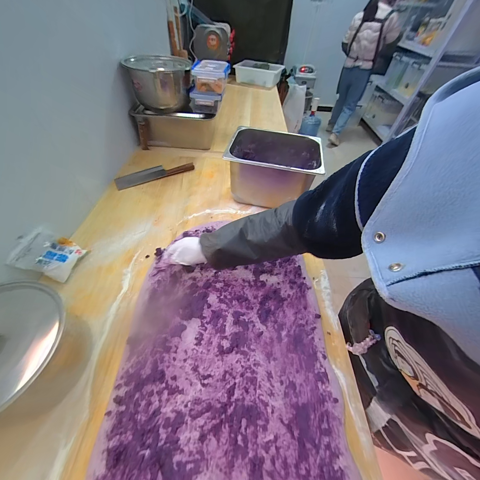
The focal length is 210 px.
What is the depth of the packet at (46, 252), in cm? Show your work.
Opposite edges: (16, 240), (74, 267)
Physical span across the line of sight ≈ 16.7 cm
Span in the image = √((74 − 16)² + (267 − 240)²) = 64 px
Distance = focal length × physical span / span in the image = 210 × 16.7 / 64 = 54.8 cm
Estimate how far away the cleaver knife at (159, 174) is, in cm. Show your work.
Opposite edges: (115, 184), (192, 163)
Physical span across the line of sight ≈ 34.9 cm
Span in the image = √((192 − 115)² + (184 − 163)²) = 80 px
Distance = focal length × physical span / span in the image = 210 × 34.9 / 80 = 91.6 cm
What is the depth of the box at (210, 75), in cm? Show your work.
Opposite edges: (191, 72), (230, 72)
Physical span across the line of sight ≈ 17.3 cm
Span in the image = 230 − 191 = 39 px
Distance = focal length × physical span / span in the image = 210 × 17.3 / 39 = 93.2 cm
